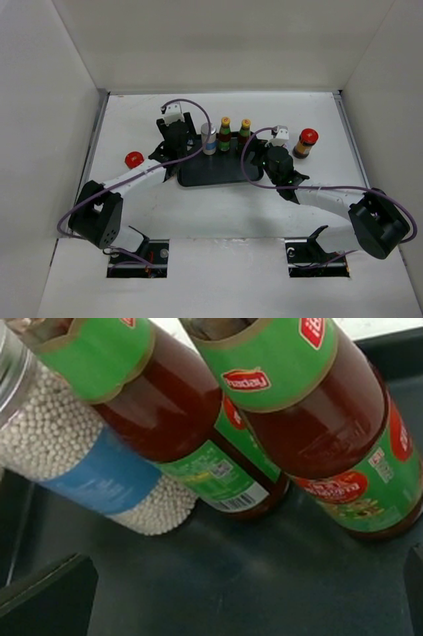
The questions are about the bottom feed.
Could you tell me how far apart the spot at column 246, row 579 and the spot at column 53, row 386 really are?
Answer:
Approximately 5.5 inches
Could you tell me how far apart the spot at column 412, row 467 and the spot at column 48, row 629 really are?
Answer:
Approximately 6.8 inches
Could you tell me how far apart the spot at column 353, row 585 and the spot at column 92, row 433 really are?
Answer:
Approximately 5.7 inches
